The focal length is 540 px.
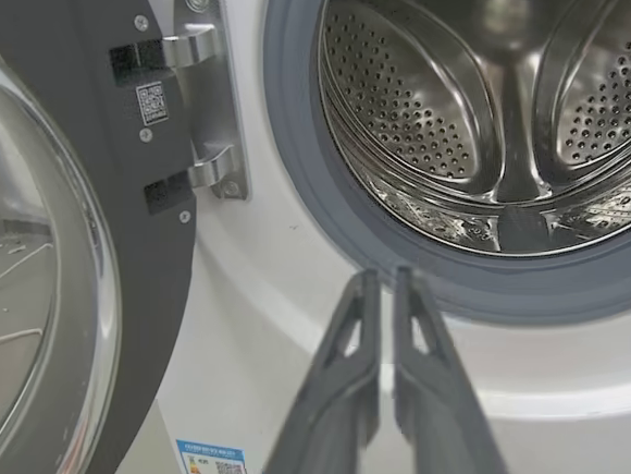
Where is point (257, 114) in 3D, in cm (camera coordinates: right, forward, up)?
(-3.8, 37.1, 8.1)

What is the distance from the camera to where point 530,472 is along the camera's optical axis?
17.55 inches

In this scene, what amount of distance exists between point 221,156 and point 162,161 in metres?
0.052

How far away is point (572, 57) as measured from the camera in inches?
25.03

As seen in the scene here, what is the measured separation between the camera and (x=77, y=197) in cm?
20.8

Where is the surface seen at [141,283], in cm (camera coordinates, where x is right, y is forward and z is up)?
(-10.1, 33.6, -2.8)

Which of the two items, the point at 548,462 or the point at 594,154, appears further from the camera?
the point at 594,154

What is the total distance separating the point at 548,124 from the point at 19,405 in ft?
2.109

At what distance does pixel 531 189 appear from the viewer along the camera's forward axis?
28.64 inches

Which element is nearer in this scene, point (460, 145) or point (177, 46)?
point (177, 46)

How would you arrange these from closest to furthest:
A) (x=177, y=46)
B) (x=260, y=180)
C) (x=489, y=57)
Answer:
(x=177, y=46)
(x=260, y=180)
(x=489, y=57)

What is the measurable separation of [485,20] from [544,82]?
10.9 cm

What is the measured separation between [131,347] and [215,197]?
123mm

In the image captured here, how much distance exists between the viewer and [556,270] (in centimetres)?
41.2

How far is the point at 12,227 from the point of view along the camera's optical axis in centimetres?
25.5

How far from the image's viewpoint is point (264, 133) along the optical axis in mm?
377

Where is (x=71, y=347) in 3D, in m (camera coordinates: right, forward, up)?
(-0.110, 0.261, -0.050)

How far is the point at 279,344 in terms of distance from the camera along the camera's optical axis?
0.441 meters

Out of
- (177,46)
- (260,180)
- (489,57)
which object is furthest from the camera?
(489,57)

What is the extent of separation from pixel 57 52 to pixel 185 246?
13.2 cm

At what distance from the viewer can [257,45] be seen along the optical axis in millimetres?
348

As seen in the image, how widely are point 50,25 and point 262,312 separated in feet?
0.789

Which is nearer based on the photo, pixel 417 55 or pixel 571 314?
pixel 571 314
